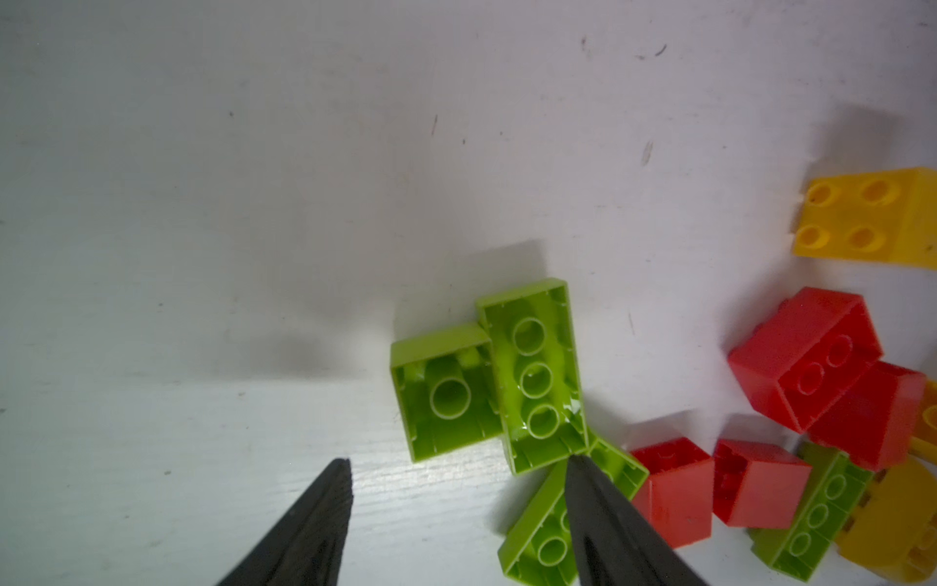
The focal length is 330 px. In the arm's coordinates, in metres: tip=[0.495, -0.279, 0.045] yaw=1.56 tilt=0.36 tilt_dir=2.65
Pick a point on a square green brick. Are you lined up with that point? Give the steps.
Square green brick: pixel (445, 396)
Spot straight below the gripper: (451, 448)
Gap right in the picture ≈ -0.001 m
Gap up in the picture ≈ 0.015 m
Picture right, in the arm's axes = (cos(yaw), sin(yaw)) = (cos(1.56), sin(1.56)) = (0.011, 1.000)
Picture up, in the arm's axes = (-sin(yaw), cos(yaw)) = (-1.000, 0.011)
Move = gap right × picture right + gap up × picture up = -0.001 × (0.011, 1.000) + 0.015 × (-1.000, 0.011) = (-0.015, -0.001) m
Target = tip + move = (0.495, -0.279) + (-0.015, -0.001) = (0.480, -0.280) m
Length of the move = √((-0.015)² + (-0.001)²) = 0.015 m
Lined up (within 0.02 m)? 0.015 < 0.02, so yes
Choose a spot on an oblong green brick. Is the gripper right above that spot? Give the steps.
Oblong green brick: pixel (537, 380)
Spot straight below the gripper: (451, 448)
Gap right in the picture ≈ 0.035 m
Gap up in the picture ≈ 0.013 m
Picture right, in the arm's axes = (cos(yaw), sin(yaw)) = (cos(1.56), sin(1.56)) = (0.011, 1.000)
Picture up, in the arm's axes = (-sin(yaw), cos(yaw)) = (-1.000, 0.011)
Move = gap right × picture right + gap up × picture up = 0.035 × (0.011, 1.000) + 0.013 × (-1.000, 0.011) = (-0.013, 0.035) m
Target = tip + move = (0.495, -0.279) + (-0.013, 0.035) = (0.482, -0.244) m
Length of the move = √((-0.013)² + 0.035²) = 0.037 m
Lined up (within 0.02 m)? 0.037 ≥ 0.02, so no
